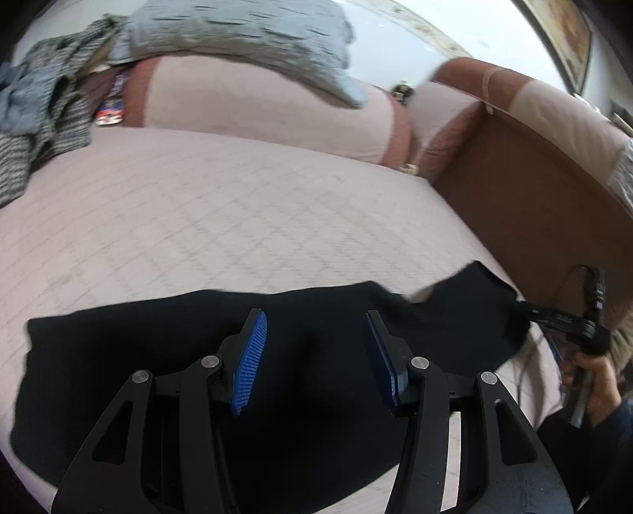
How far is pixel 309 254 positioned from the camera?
0.27m

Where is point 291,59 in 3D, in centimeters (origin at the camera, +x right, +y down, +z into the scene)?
(-4.9, -43.7, 39.9)

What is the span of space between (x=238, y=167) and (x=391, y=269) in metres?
0.27

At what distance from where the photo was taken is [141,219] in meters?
0.21

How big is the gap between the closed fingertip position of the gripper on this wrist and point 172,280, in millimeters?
131

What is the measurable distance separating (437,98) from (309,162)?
1.849ft

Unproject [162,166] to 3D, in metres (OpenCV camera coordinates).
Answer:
(-0.226, -0.138, 0.293)

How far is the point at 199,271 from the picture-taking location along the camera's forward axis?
20.0 centimetres

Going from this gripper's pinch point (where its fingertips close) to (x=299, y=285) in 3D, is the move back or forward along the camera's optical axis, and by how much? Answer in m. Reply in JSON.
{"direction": "forward", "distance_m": 0.098}

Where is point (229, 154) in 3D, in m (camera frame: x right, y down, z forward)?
(-0.148, -0.182, 0.380)

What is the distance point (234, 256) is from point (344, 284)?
11.4cm

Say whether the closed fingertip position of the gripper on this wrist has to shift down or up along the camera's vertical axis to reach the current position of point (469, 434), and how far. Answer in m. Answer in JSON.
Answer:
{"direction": "down", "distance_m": 0.022}

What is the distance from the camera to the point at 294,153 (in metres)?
0.47

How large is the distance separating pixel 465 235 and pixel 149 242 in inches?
23.38

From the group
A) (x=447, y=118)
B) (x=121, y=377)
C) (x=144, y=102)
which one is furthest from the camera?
(x=447, y=118)

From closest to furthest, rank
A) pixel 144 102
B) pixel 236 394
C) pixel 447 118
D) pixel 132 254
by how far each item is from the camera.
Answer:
pixel 236 394 < pixel 132 254 < pixel 144 102 < pixel 447 118

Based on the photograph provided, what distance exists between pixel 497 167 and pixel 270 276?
2.257ft

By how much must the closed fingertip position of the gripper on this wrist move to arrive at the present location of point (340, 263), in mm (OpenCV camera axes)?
(30, -30, 141)

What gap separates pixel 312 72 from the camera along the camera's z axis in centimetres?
42.6

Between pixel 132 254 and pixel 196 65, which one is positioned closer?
pixel 132 254

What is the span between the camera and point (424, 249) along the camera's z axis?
36.2 cm

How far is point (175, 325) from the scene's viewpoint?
147 mm

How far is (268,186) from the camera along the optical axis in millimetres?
339

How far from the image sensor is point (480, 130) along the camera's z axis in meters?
0.56

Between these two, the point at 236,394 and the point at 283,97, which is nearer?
the point at 236,394

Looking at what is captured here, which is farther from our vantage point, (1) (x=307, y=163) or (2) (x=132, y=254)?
(1) (x=307, y=163)

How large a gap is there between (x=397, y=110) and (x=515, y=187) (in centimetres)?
39.5
